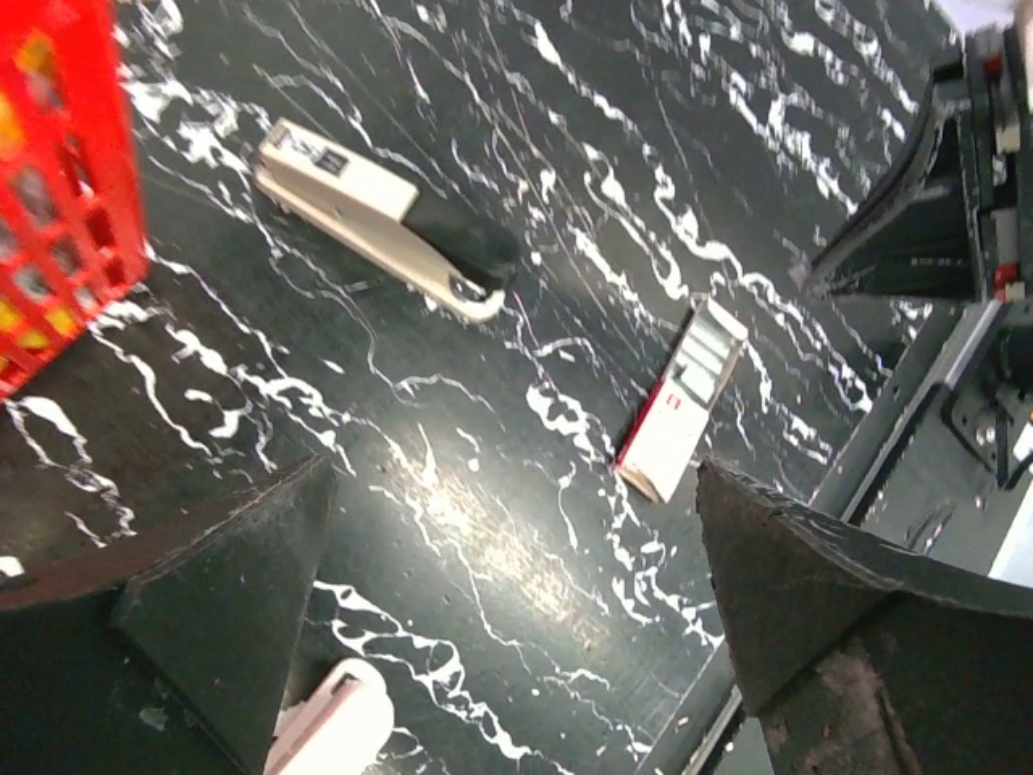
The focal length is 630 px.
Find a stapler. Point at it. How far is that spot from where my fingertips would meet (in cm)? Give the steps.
Where the fingertips would meet: pixel (510, 475), depth ≈ 14.9 cm
Stapler: pixel (414, 233), depth ≈ 32.2 cm
Forward = object depth - fingertip depth = 32.2 - 14.9 = 17.3 cm
Right of the fingertips ≈ -5.2 cm
Down from the fingertips ≈ -10.1 cm
Distance = √(forward² + right² + down²) = √(17.3² + (-5.2)² + (-10.1)²) = 20.7 cm
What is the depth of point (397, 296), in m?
0.365
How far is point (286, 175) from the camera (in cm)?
32.8
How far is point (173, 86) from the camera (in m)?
0.340
